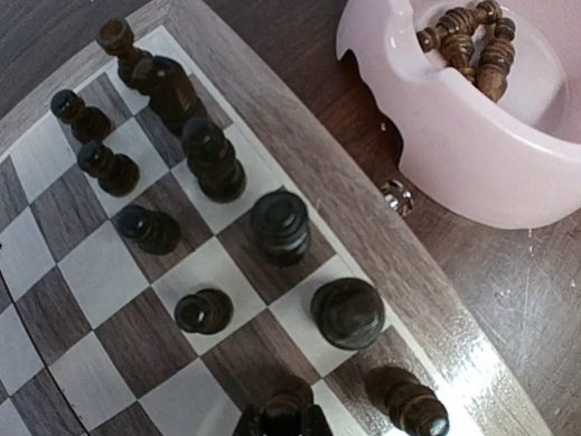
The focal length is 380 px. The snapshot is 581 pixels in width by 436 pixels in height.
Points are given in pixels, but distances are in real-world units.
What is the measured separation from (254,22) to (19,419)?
217mm

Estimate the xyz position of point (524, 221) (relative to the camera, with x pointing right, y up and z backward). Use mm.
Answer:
(101, -1, -141)

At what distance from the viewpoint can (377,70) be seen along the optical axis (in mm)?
133

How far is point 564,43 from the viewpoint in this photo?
0.154m

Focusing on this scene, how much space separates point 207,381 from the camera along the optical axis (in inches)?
4.67

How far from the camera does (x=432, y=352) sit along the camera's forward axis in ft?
0.390

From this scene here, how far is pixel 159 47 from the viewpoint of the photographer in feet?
0.479

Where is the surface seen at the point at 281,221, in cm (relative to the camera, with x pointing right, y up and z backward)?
(-0.2, -0.1, -8.2)

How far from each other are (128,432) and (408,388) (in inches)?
3.93

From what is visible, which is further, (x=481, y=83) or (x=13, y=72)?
(x=13, y=72)

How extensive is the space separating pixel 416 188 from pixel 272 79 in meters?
0.075

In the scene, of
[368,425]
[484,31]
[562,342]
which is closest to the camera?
[368,425]

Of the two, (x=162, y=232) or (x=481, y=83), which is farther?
(x=481, y=83)

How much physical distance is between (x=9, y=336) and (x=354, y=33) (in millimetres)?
194

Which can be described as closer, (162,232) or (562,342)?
(162,232)

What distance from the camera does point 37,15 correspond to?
7.39 inches

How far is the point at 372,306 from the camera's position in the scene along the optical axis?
71mm

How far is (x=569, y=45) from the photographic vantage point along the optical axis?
0.152 metres

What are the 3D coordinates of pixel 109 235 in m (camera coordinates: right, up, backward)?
(-0.068, -0.007, -0.130)

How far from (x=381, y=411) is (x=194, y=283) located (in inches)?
3.10

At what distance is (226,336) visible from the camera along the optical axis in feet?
0.400

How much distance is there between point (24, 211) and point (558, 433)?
26.5 cm

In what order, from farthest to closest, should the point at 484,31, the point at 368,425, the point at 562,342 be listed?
the point at 484,31 → the point at 562,342 → the point at 368,425
